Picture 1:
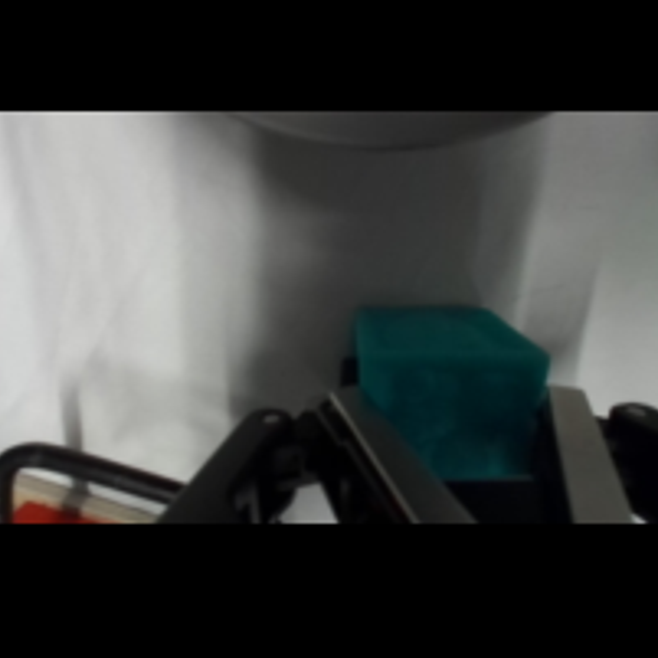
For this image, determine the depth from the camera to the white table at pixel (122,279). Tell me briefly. Maybe 16.0 cm.
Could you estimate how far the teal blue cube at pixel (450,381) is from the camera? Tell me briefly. Around 11.1 cm.
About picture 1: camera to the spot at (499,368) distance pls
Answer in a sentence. That's 10.9 cm.
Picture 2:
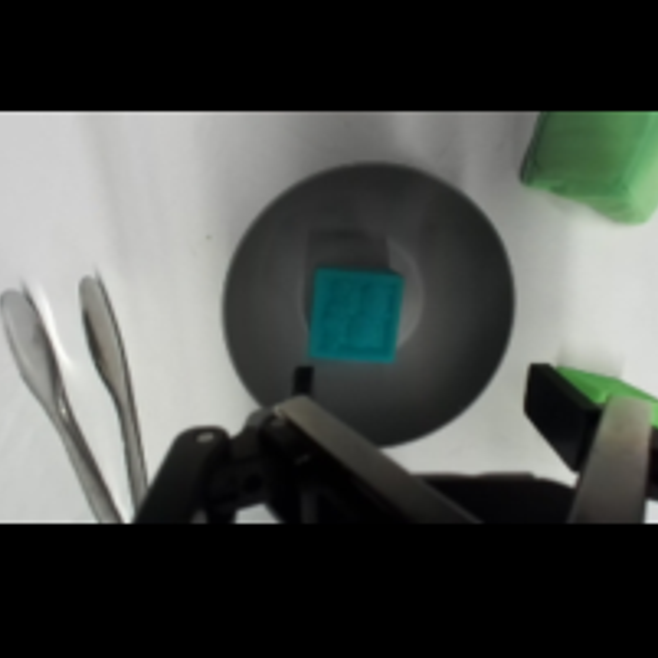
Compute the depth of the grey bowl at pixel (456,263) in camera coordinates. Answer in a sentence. The camera is 26.6 cm from the grey bowl at pixel (456,263).
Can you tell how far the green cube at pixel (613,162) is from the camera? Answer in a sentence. I'd estimate 23.5 cm.
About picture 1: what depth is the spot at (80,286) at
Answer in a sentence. The camera is 16.1 cm from the spot at (80,286).
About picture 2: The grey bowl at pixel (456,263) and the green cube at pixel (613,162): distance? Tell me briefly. Somewhere around 10.9 cm.
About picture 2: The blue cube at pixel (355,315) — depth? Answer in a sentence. It's roughly 23.9 cm from the lens.
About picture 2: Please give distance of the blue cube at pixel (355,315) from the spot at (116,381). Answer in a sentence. It comes to 18.9 cm.
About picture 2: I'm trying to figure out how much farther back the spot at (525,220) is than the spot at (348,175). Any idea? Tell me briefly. Around 5.6 cm, I think.
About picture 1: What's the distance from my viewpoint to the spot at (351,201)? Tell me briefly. Estimated at 14.9 cm.
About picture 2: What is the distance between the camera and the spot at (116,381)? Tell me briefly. About 29.8 cm.
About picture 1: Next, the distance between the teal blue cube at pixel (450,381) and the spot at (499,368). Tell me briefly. Looks like 1.4 cm.
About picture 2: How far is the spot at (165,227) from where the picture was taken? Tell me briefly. Roughly 28.1 cm.
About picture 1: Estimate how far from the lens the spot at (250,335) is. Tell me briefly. Around 16.6 cm.
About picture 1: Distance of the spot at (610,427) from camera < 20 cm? yes
